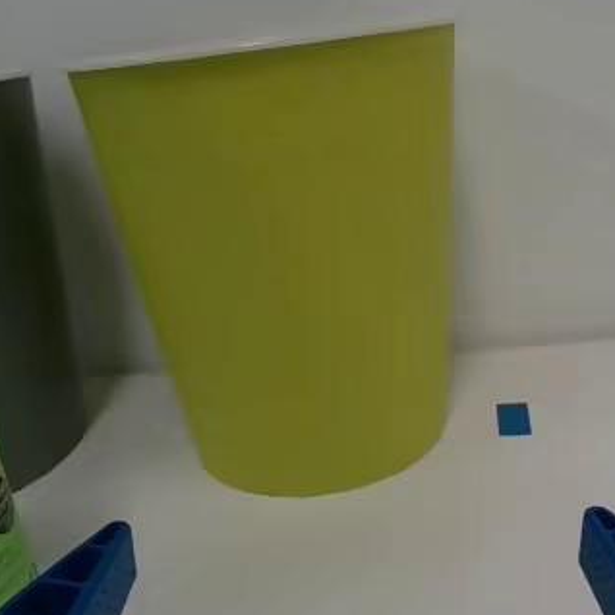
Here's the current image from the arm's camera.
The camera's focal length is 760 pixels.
Is the light green bin at pixel column 294, row 260 more than 40 cm in width? Yes or no?
no
